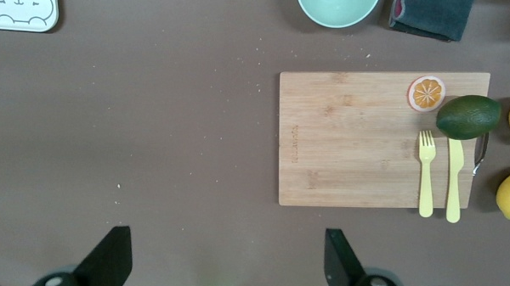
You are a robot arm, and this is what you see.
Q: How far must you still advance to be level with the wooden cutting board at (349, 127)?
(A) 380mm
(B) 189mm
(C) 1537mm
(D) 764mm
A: A
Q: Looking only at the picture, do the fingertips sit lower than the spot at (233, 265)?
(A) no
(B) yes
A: A
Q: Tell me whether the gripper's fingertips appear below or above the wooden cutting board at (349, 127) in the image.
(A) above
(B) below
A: B
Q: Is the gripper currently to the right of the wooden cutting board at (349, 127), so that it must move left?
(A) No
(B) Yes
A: A
